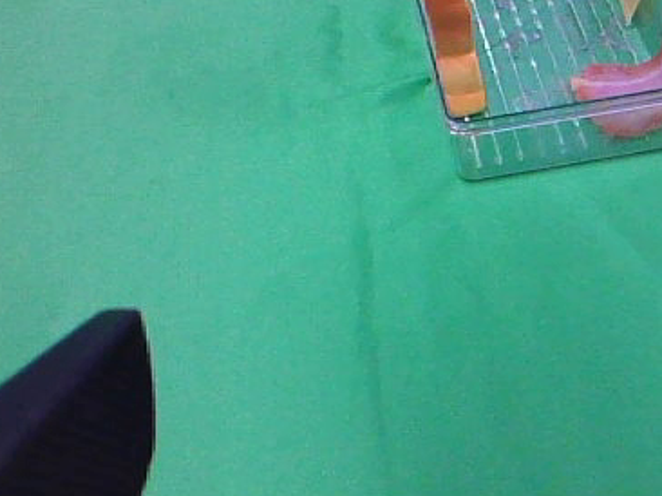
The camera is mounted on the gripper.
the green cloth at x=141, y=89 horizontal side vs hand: left
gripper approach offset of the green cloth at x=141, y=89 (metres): 0.382
